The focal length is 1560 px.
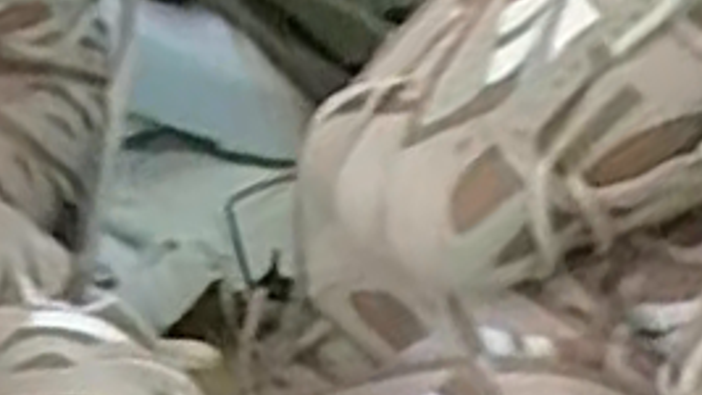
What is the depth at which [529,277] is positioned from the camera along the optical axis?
811mm

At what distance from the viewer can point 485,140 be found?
2.514 ft

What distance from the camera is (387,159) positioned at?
2.626ft

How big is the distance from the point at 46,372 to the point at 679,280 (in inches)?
13.10

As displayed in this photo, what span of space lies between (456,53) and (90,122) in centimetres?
29.8

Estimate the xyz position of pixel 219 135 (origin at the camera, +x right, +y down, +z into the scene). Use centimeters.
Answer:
(-12.6, -5.9, 148.5)

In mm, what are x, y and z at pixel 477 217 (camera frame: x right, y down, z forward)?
(62, 10, 778)

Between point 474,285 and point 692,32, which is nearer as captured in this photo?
point 692,32

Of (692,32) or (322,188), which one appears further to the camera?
(322,188)

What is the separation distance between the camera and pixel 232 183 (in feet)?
4.553

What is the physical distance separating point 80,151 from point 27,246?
171mm

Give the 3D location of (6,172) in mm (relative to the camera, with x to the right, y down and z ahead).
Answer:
(-225, -16, 1006)

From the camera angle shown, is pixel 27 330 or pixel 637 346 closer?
pixel 27 330

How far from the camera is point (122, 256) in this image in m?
1.283

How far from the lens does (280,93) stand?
149.0 centimetres

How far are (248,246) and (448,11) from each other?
0.557 meters

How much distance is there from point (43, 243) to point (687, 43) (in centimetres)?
37.0

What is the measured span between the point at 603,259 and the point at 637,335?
4.3 centimetres

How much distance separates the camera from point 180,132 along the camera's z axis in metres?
1.452

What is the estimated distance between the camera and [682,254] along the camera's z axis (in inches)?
32.59

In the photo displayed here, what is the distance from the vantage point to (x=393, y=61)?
807mm
